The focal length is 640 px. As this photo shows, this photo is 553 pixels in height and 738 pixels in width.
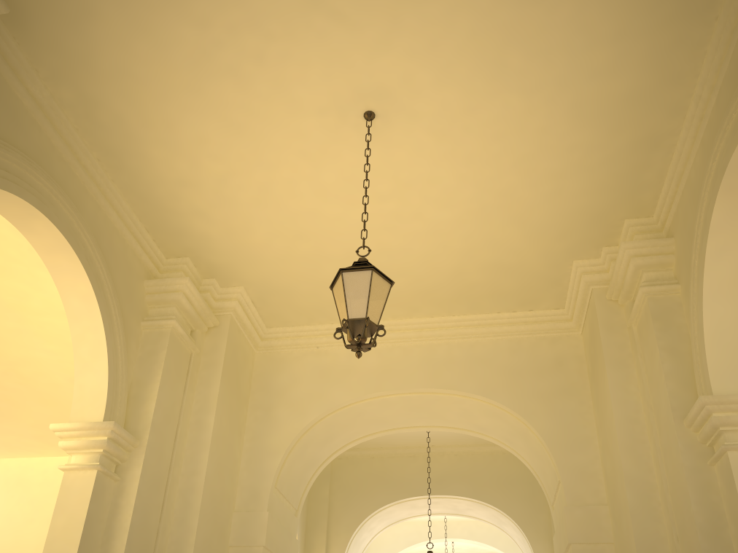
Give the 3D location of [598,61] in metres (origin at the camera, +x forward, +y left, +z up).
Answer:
(5.61, -1.89, 1.74)

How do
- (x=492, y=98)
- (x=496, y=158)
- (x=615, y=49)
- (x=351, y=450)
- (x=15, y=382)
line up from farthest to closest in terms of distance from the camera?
(x=351, y=450) > (x=15, y=382) > (x=496, y=158) > (x=492, y=98) > (x=615, y=49)

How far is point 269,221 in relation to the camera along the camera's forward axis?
7.26m

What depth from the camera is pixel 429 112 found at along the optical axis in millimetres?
6054

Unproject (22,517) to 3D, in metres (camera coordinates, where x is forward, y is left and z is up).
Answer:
(12.92, 7.36, -5.08)

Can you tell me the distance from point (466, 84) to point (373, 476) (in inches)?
336

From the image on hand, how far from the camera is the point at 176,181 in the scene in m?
6.83

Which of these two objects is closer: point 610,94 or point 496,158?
point 610,94

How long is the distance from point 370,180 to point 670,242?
10.2ft

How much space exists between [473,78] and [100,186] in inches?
151

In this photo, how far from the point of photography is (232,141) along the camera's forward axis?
6.39m

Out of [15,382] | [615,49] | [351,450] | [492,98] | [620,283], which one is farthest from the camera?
[351,450]

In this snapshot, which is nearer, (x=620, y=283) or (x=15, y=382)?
(x=620, y=283)

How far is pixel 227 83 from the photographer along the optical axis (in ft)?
19.3

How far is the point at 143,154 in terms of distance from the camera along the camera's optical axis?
6545mm

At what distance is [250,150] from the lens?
6465mm

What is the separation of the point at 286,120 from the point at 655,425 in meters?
4.64

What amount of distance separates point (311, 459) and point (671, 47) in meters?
6.38

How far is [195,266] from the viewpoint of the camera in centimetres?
794

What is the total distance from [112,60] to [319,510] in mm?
8901

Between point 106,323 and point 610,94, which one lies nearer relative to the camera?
point 610,94

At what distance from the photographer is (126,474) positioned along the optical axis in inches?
246

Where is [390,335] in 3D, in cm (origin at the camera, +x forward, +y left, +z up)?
(871, -29, -81)
